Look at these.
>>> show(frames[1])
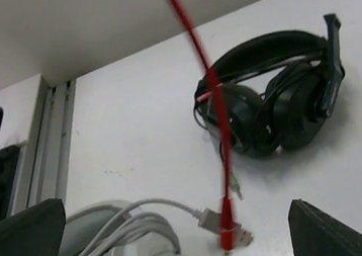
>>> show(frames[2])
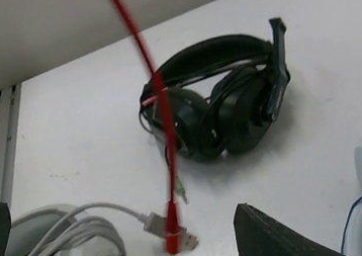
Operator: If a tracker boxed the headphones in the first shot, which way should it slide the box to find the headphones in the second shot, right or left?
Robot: left
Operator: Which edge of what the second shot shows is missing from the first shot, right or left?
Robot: right
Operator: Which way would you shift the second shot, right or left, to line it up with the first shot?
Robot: right
